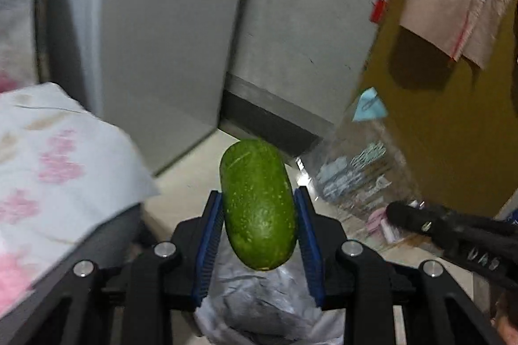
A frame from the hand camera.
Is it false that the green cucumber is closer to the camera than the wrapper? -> no
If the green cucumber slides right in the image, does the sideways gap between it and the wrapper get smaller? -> yes
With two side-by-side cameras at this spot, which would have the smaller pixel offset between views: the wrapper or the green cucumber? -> the wrapper
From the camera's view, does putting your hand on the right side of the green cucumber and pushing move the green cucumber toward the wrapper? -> no
